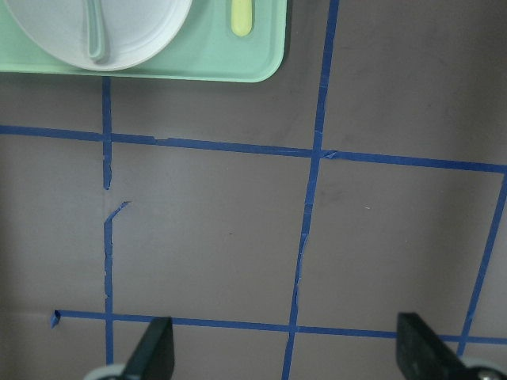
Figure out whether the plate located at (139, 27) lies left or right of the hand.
Left, judging by the image.
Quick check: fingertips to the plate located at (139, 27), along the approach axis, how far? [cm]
About 26 centimeters along the axis.
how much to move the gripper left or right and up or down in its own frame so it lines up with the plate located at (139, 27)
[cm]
It's 14 centimeters to the left and 21 centimeters up.
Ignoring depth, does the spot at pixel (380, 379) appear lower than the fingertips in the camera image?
Yes.
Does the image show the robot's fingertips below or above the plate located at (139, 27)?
In the image, the robot's fingertips are below the plate located at (139, 27).
